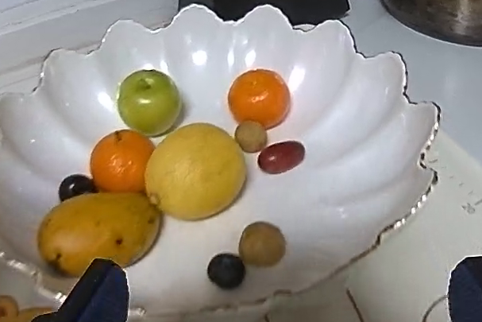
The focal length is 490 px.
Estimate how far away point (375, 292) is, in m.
0.267
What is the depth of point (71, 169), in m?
0.324
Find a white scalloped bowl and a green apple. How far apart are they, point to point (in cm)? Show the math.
White scalloped bowl: pixel (361, 180), depth ≈ 31.3 cm
Green apple: pixel (150, 104), depth ≈ 33.8 cm
Gap in the image plane ≈ 15.3 cm
Depth gap = 33.8 - 31.3 = 2.5 cm
Straight-line distance = √(gap in the image plane² + depth gap²) = √(15.3² + 2.5²) = 15.5 cm
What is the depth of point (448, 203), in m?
0.321
